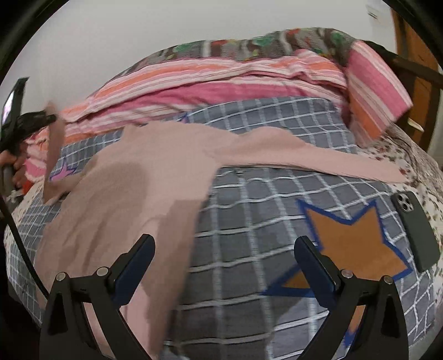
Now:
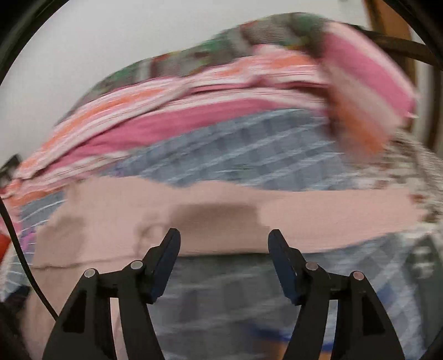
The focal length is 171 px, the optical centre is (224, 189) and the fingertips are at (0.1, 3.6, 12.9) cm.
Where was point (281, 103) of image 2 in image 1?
[312, 94]
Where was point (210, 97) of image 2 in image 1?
[264, 80]
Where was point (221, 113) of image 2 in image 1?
[272, 92]
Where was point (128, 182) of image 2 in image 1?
[194, 126]
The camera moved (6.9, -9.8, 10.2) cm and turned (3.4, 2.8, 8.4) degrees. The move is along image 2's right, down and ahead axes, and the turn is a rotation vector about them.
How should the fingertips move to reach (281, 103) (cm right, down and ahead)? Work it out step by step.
Same point in image 1: (312, 94)
Lens distortion: too large to triangulate
Depth ≈ 27.5 cm
Right of the camera ≈ 10.5 cm
Down from the camera ≈ -15.8 cm
Offset = (right, down, depth) − fingertips = (10.5, -15.8, 27.5) − (0.1, 3.6, 12.9) = (10.4, -19.4, 14.6) cm
Would closing now pinch that exact spot? no
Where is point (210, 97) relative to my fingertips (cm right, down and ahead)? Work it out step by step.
Same point in image 1: (264, 80)
Lens distortion: too large to triangulate
Depth ≈ 28.4 cm
Right of the camera ≈ -2.7 cm
Down from the camera ≈ -16.9 cm
Offset = (right, down, depth) − fingertips = (-2.7, -16.9, 28.4) − (0.1, 3.6, 12.9) = (-2.8, -20.5, 15.5) cm
Would closing now pinch that exact spot? no
